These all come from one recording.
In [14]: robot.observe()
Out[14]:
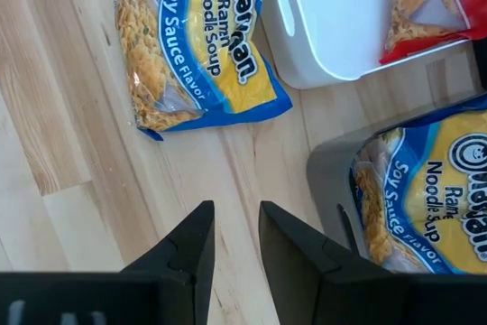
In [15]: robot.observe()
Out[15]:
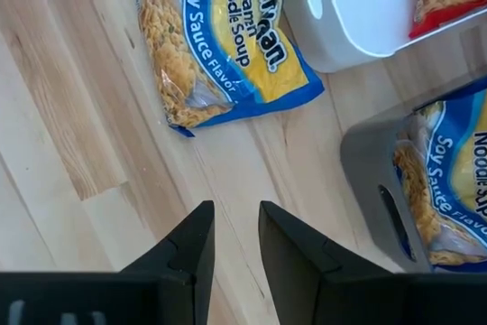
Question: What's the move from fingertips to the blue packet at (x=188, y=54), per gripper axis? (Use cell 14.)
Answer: Left by 26 mm, up by 56 mm and forward by 110 mm.

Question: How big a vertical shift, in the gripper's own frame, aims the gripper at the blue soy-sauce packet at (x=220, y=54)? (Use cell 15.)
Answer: Up by 56 mm.

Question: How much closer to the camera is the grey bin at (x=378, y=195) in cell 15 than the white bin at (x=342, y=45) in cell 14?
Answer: 43 mm.

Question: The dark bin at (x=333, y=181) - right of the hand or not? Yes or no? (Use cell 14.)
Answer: Yes.

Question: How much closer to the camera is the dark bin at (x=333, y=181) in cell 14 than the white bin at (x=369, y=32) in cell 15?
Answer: 38 mm.

